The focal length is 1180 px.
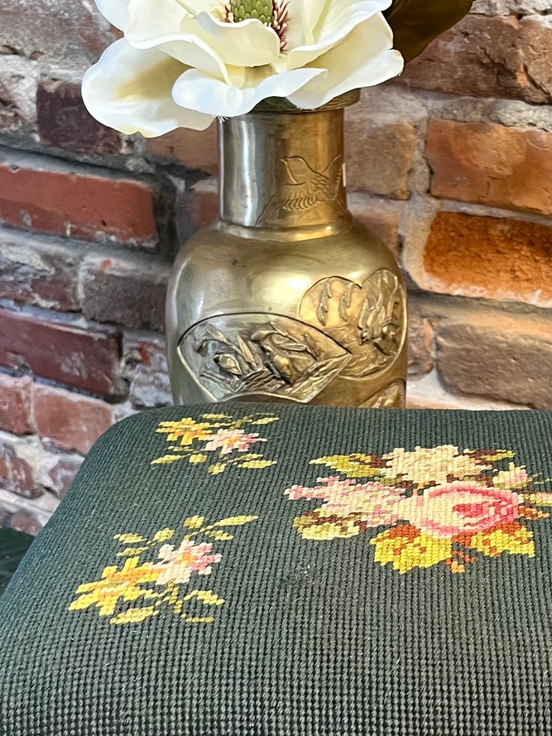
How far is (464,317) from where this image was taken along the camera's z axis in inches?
39.1

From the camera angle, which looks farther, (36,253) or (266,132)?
(36,253)

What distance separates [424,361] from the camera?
1.02m

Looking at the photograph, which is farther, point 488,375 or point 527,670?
point 488,375

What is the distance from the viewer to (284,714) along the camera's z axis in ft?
1.50

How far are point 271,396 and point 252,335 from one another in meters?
0.04

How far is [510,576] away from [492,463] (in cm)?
12

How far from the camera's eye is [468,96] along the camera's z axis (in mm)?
937

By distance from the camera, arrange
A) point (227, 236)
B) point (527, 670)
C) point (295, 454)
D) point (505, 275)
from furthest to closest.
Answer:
point (505, 275)
point (227, 236)
point (295, 454)
point (527, 670)

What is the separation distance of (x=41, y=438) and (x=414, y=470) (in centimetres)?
74

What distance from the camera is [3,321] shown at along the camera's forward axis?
1.26 metres

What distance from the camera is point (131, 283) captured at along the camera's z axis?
115 cm

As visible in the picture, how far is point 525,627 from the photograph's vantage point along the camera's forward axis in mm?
484

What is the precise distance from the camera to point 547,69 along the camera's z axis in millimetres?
897

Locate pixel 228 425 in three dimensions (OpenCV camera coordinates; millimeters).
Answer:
(-27, 34, 698)

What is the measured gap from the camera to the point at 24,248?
1.22 meters

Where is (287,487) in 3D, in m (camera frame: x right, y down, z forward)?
(0.01, 0.06, 0.61)

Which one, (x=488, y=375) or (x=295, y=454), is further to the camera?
(x=488, y=375)

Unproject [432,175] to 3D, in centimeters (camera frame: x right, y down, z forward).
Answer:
(13, -16, 97)

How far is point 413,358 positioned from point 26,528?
0.54 metres

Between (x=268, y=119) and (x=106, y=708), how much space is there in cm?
40

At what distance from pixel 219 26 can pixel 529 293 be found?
0.39 m

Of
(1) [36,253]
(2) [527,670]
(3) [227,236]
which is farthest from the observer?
(1) [36,253]
